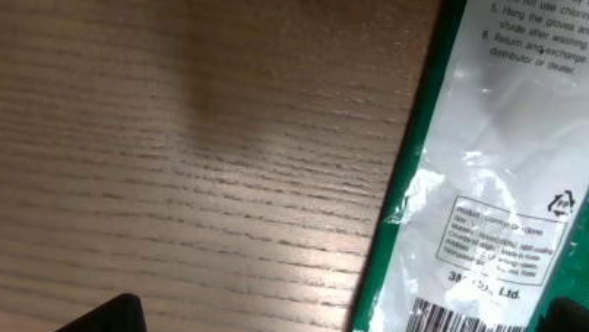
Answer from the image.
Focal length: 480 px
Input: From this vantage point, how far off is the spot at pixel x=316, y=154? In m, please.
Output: 0.140m, roughly.
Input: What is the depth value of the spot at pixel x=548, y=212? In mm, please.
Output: Looks like 130mm.
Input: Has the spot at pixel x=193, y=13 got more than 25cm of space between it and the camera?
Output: No.
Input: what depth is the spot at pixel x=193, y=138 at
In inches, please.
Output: 5.6in.
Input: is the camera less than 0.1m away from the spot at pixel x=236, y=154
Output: No.
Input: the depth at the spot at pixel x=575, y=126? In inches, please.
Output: About 4.7in from the camera.
